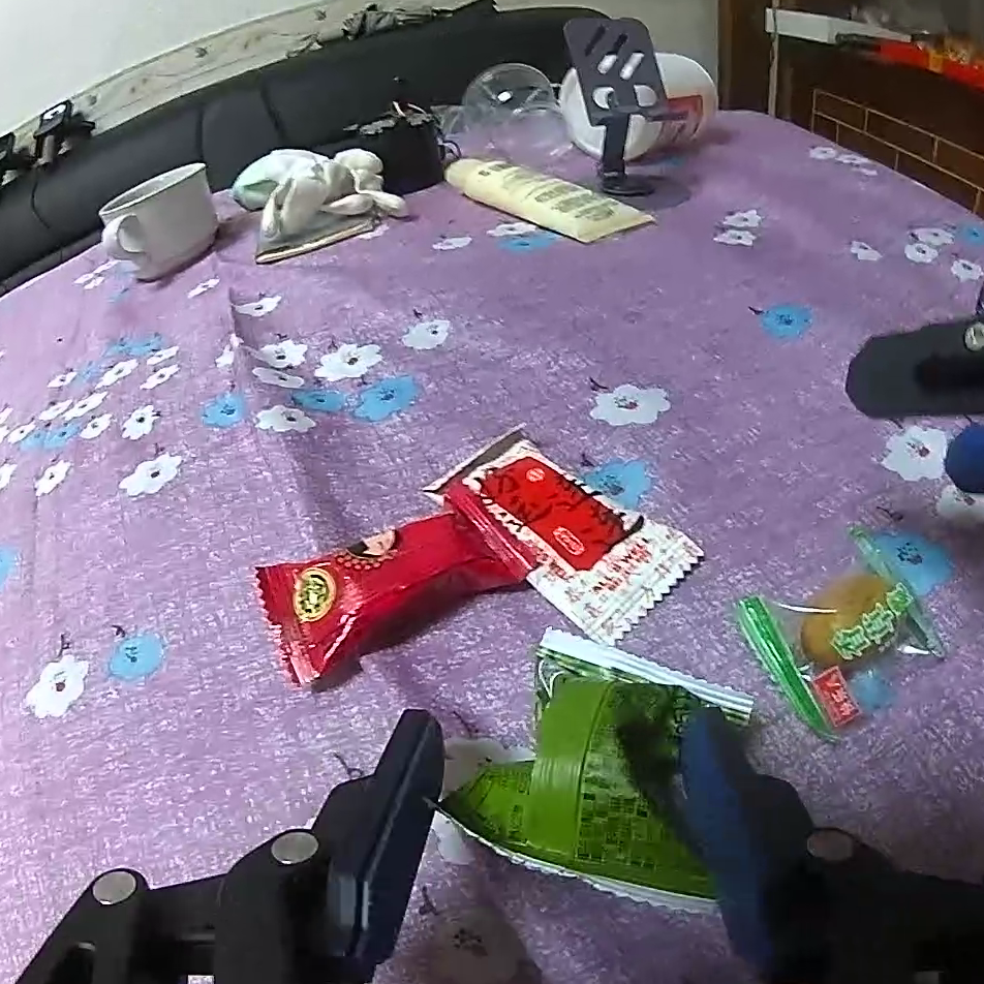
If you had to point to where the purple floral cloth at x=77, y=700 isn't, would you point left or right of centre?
Right.
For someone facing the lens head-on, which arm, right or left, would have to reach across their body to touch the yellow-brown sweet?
Right.
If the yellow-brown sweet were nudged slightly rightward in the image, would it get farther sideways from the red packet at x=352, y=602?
Yes.
